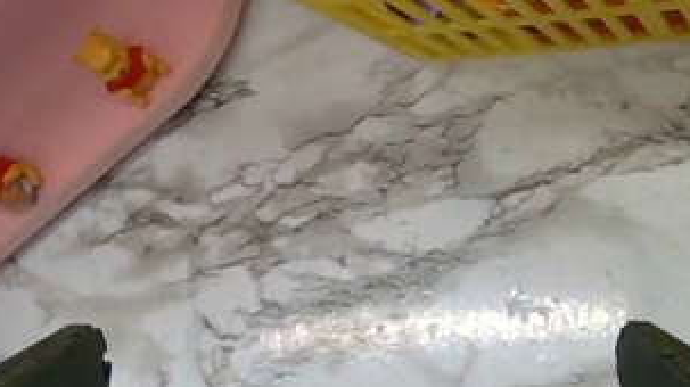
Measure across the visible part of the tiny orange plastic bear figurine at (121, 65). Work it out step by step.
Physical size ≈ 4.7 cm
Endpoints: (82, 41), (153, 86)
Size in pixels = √((153 - 82)² + (86 - 41)²) = 84 px
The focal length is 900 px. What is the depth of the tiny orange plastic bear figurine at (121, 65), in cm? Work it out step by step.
Distance = focal length · physical size / size in pixels = 900 · 4.7 / 84 = 50.4 cm
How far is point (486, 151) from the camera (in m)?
0.46
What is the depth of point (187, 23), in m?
0.52
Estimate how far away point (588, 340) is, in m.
0.42
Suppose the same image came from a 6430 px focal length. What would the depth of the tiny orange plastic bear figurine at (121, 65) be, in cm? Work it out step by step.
Distance = focal length · physical size / size in pixels = 6430 · 4.7 / 84 = 359.8 cm
